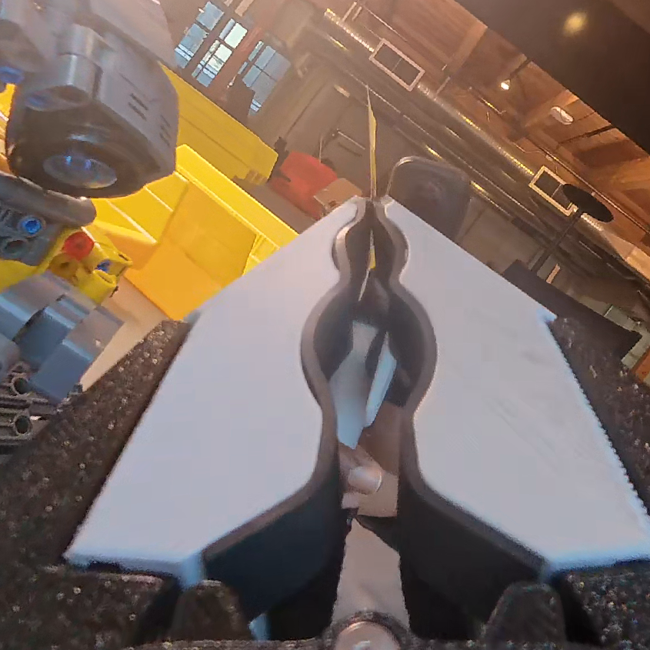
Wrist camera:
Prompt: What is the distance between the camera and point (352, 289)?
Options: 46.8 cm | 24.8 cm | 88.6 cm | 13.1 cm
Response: 13.1 cm

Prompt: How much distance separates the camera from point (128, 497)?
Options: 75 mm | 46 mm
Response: 75 mm

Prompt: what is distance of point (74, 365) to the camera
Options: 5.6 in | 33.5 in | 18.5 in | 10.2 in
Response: 5.6 in

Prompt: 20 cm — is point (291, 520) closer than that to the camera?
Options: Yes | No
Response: Yes

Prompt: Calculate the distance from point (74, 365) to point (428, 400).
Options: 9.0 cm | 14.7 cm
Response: 9.0 cm

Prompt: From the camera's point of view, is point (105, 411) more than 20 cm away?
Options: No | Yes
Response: No

